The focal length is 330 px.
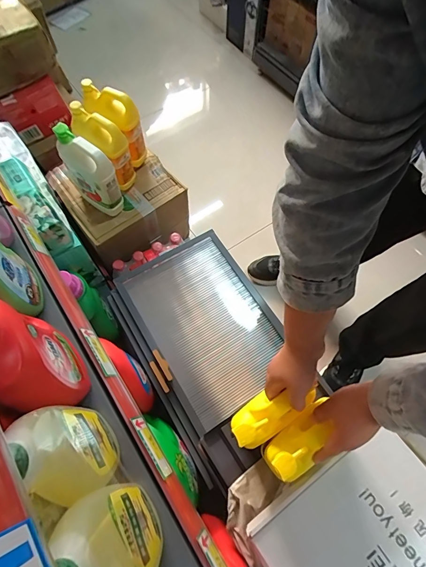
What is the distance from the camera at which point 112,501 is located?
318mm

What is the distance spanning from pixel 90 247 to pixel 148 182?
0.955 ft

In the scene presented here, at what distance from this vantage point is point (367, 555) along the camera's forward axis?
0.524 meters

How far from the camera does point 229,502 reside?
61.2 cm

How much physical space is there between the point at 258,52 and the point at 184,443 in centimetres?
182.2

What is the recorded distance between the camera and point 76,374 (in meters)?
0.427

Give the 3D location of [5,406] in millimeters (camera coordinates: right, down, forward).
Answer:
(-220, 130, 346)

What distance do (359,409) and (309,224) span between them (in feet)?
0.844

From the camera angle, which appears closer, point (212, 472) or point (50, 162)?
point (212, 472)

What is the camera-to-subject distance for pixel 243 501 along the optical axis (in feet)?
1.972

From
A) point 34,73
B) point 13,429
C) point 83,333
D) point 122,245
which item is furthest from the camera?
point 34,73

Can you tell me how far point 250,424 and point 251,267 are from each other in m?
0.743

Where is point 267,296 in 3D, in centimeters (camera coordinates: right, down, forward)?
(19.2, 4.5, 114.7)

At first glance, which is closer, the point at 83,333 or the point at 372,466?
the point at 83,333

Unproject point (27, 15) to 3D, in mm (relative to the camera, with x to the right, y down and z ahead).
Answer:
(-609, -882, 1074)

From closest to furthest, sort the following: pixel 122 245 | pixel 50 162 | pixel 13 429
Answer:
pixel 13 429
pixel 122 245
pixel 50 162

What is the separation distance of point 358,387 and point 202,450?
1.338 feet

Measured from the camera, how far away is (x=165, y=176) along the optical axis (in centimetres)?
103.6

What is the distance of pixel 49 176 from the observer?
1.021 m

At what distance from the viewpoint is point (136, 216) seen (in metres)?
0.969

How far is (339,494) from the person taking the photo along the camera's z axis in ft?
1.821

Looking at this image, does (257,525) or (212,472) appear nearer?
(257,525)

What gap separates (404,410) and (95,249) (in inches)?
32.74
